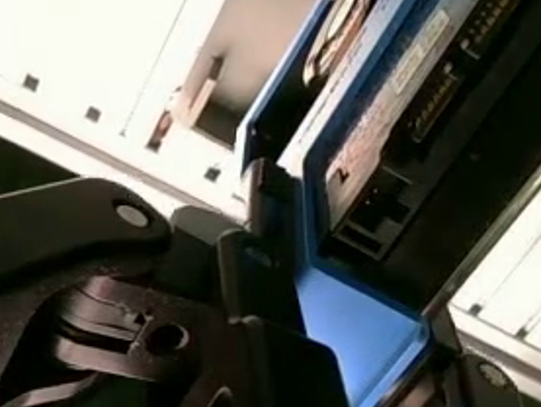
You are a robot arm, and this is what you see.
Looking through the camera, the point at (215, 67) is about 17.6 in away.
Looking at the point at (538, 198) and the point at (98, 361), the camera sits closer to the point at (98, 361).
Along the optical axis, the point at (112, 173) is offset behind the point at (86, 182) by 14.7 in.
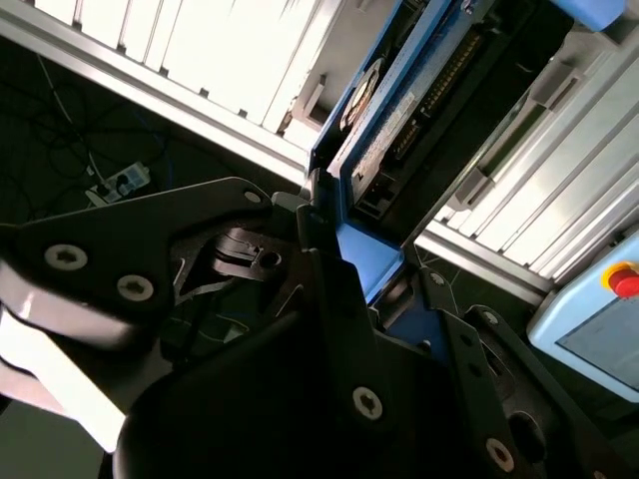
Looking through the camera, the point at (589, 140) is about 15.0 in away.
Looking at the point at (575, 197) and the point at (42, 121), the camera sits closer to the point at (575, 197).
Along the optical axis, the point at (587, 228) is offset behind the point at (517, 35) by 12.8 in.
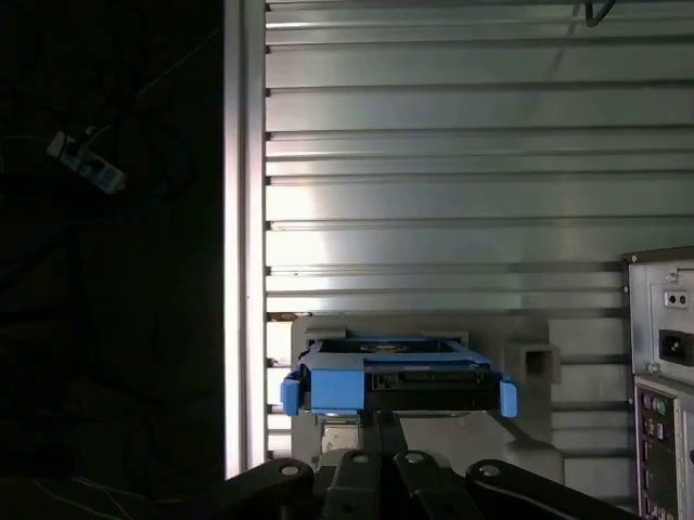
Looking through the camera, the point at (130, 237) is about 48.1 in away.
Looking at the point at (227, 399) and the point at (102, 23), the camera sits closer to the point at (227, 399).
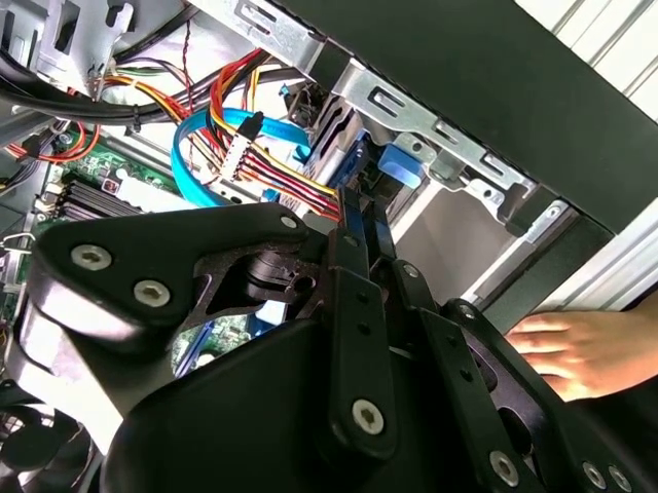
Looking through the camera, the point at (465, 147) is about 5.5 in away.
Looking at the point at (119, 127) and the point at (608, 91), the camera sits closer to the point at (608, 91).
